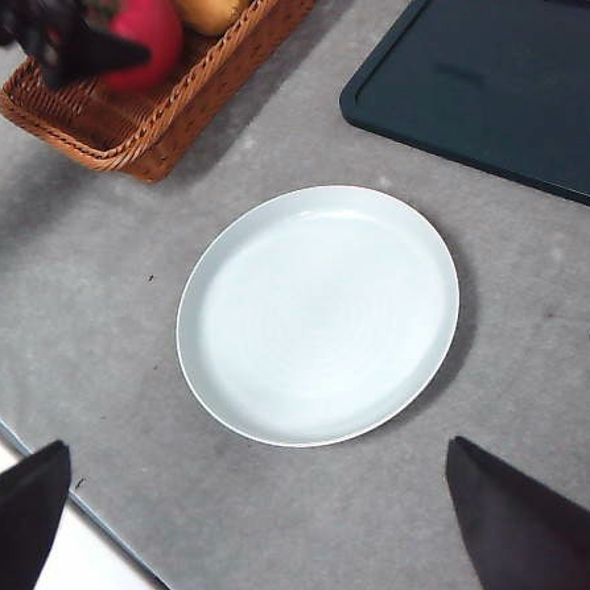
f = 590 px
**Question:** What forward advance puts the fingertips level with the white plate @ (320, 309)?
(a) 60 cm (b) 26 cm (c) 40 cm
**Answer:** b

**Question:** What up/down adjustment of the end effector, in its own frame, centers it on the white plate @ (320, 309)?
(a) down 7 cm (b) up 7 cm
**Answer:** a

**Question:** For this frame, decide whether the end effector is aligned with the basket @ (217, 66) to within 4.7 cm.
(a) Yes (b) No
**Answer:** b

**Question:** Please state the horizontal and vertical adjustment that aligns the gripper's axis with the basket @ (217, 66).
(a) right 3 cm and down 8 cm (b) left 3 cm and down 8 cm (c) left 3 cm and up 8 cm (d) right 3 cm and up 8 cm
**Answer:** c

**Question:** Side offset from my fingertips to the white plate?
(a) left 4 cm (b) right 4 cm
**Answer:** b

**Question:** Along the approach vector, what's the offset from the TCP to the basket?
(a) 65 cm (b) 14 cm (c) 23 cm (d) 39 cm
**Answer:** d

